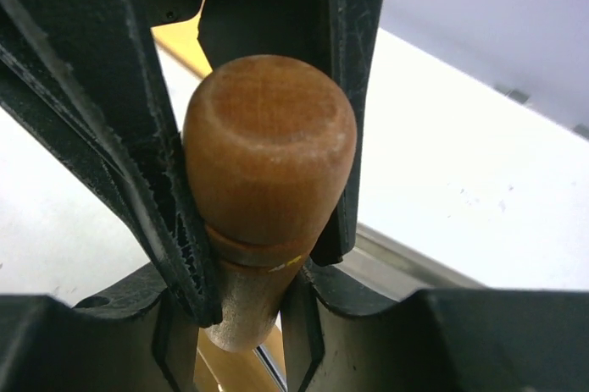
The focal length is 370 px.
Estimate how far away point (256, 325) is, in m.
0.103
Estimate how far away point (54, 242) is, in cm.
30.4
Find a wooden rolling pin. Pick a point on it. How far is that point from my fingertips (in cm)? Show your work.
Where the fingertips would meet: at (240, 233), depth: about 14.9 cm
Wooden rolling pin: at (269, 127), depth: about 5.0 cm
Forward = object depth - fingertip depth = 5.0 - 14.9 = -9.9 cm
Right of the fingertips: about 0.6 cm
Down from the fingertips: about -2.6 cm
Straight-line distance = sqrt(forward^2 + right^2 + down^2) = sqrt((-9.9)^2 + 0.6^2 + (-2.6)^2) = 10.3 cm
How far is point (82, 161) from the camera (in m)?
0.082
